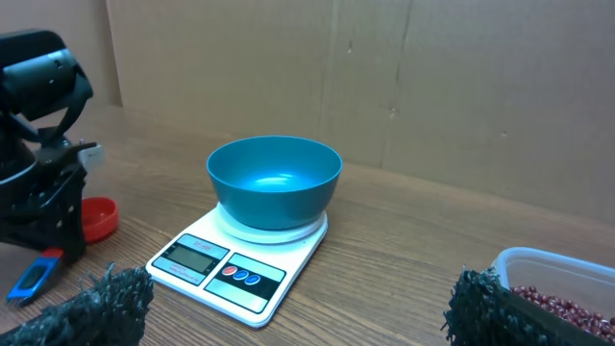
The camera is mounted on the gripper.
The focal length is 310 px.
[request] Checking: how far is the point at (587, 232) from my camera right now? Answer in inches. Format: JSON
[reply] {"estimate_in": 18.5}
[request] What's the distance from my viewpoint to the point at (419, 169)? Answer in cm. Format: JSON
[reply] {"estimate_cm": 61.0}
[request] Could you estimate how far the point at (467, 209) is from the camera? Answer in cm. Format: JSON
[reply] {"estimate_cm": 51.3}
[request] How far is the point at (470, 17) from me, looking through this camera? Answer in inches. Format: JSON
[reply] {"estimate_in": 19.2}
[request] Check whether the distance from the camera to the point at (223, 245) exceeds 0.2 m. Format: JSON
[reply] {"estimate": true}
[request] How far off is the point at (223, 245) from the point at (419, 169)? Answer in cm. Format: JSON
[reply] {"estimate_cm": 41.4}
